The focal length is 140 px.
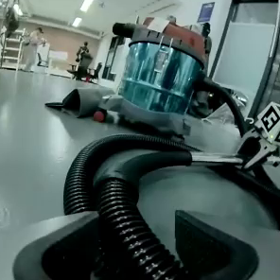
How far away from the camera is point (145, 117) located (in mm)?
485

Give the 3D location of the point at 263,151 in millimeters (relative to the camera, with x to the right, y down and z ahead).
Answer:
(327, 30, 312)

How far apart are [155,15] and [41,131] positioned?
4.653m

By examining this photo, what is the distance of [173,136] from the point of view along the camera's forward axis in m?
0.498

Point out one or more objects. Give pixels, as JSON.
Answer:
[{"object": "hose", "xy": [130, 235]}]

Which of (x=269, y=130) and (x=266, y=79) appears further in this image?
(x=266, y=79)

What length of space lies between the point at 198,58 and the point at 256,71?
2.276 metres

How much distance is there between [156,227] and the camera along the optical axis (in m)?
0.180

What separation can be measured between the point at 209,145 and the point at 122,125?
1.472 feet

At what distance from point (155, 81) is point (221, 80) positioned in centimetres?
250.7

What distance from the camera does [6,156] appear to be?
0.666 ft

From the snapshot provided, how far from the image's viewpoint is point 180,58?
43.2cm

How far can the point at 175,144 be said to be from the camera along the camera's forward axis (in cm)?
42.9

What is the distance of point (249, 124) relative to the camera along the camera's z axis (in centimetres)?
165.7

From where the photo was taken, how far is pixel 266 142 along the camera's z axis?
12.03 inches

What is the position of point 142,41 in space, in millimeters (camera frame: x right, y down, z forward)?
(9, -340, 438)

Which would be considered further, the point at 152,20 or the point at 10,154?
the point at 152,20

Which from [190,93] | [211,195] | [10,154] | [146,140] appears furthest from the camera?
[190,93]
